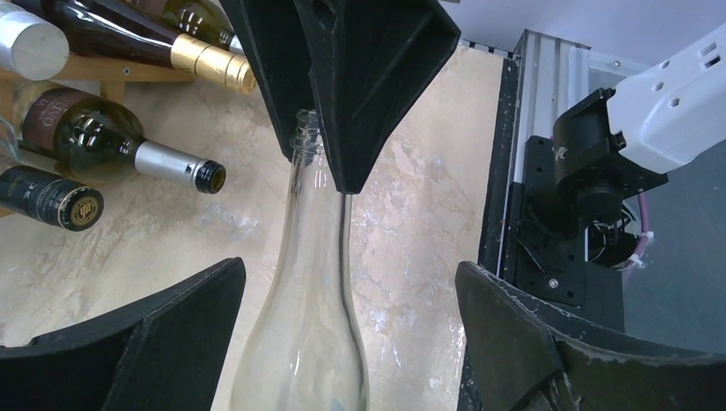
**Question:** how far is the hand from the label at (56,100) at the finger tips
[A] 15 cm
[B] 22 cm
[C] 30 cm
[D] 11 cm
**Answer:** C

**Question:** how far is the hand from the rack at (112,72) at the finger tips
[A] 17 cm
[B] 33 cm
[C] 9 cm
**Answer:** B

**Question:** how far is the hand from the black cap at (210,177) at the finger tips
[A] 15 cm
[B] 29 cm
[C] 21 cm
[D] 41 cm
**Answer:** C

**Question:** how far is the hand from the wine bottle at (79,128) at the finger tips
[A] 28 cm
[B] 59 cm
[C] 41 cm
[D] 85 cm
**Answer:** A

